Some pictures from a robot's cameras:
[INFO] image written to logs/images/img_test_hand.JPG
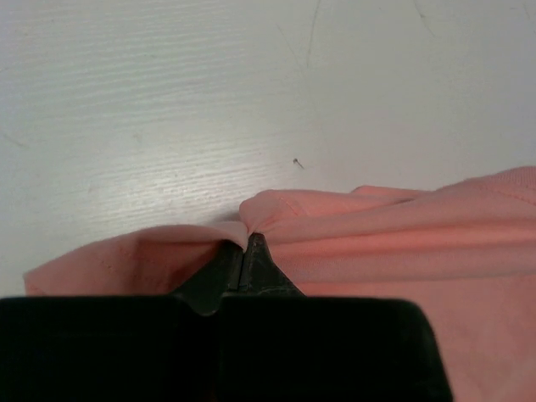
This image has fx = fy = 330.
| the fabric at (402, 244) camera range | 194 mm |
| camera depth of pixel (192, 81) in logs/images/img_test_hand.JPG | 225 mm |
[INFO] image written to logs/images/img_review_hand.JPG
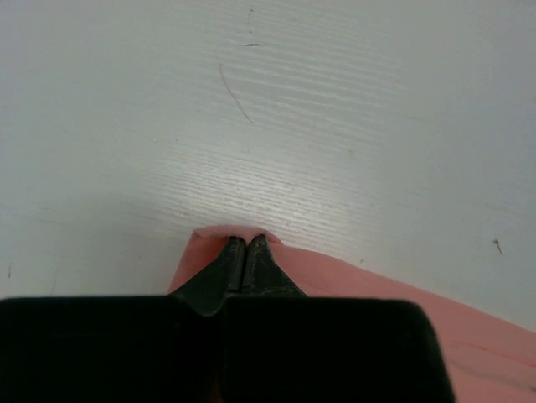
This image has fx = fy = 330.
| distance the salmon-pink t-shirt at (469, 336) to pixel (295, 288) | 172 mm |
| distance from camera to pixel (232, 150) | 193 mm |
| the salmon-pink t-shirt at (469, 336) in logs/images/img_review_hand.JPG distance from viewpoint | 198 mm |
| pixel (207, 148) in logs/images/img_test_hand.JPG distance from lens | 224 mm |
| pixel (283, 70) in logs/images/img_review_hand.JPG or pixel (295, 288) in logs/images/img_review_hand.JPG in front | Pixel (295, 288) in logs/images/img_review_hand.JPG |
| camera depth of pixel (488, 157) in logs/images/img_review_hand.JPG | 208 mm |
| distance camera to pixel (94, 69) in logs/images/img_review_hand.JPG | 190 mm |
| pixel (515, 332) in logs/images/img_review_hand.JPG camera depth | 201 mm |
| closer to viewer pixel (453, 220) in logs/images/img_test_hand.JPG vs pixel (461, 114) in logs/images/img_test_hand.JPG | Pixel (453, 220) in logs/images/img_test_hand.JPG |
